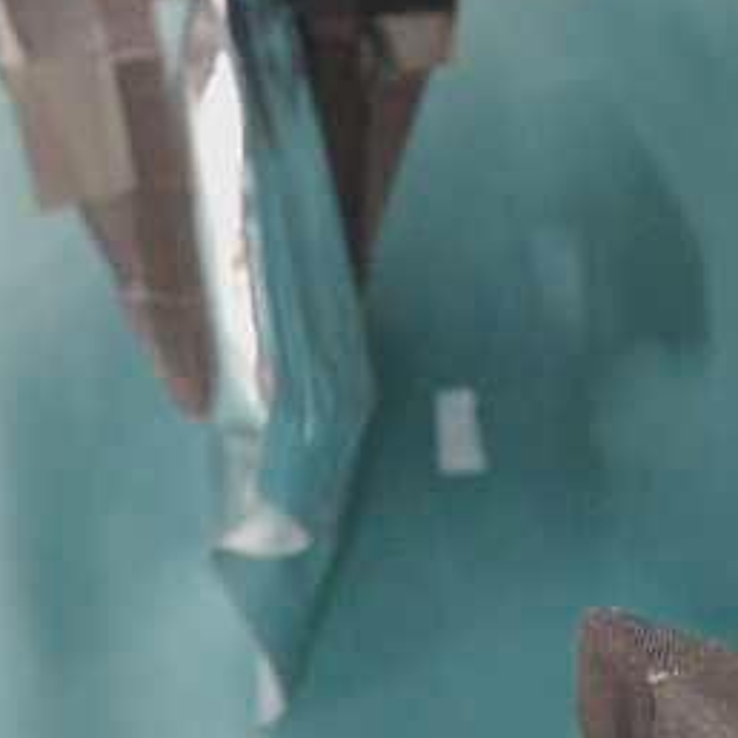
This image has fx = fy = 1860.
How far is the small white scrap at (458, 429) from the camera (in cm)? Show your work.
Actual size ≈ 2.0 cm
Edge pixels: (454, 386), (463, 477)
Apparent size = √((463 − 454)² + (477 − 386)²) = 91 px
Distance from the camera = focal length × actual size / apparent size = 1860 × 2.0 / 91 = 40.9 cm
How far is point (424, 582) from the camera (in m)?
0.392
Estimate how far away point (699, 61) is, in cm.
42.7
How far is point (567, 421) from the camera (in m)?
0.403
